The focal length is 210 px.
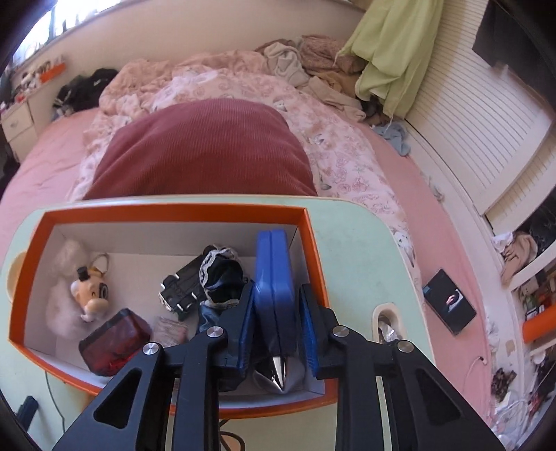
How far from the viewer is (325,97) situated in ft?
2.284

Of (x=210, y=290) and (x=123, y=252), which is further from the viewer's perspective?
(x=123, y=252)

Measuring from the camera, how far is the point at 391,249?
0.678 feet

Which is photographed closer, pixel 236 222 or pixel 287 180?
pixel 236 222

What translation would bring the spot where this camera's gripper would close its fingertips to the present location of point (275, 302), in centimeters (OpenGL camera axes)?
(-0.1, 0.9, 4.4)

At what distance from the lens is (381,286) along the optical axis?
0.178m

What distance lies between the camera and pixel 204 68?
547mm

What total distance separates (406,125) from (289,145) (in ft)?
2.196

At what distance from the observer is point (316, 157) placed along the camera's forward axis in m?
0.441

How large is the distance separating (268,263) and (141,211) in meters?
0.089

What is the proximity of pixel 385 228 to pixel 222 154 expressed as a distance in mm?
197

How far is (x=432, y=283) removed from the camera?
0.320m

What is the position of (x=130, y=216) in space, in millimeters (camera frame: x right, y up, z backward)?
(-95, 13, -117)

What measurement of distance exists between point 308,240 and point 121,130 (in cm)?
32.3

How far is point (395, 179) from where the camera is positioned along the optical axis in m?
0.498

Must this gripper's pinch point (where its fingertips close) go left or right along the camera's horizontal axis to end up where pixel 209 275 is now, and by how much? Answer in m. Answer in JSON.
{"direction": "left", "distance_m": 0.039}

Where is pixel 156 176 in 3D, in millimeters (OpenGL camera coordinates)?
(-120, 60, -187)

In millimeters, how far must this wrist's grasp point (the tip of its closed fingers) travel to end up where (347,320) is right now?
69

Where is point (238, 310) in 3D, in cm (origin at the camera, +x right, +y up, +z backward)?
(-1.5, -3.0, -8.1)

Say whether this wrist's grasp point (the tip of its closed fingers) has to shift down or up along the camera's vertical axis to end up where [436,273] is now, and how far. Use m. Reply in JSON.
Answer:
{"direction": "down", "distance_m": 0.038}

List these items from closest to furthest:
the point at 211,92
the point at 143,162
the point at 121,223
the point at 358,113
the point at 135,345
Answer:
the point at 135,345 → the point at 121,223 → the point at 143,162 → the point at 211,92 → the point at 358,113

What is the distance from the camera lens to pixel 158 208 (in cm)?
11.7

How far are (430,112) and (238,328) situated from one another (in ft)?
2.735

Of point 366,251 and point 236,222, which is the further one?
point 366,251

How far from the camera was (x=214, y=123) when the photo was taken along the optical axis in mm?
217

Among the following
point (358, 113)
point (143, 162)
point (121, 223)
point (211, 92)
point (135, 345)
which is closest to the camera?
point (135, 345)

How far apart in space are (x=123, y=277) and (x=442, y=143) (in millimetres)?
803
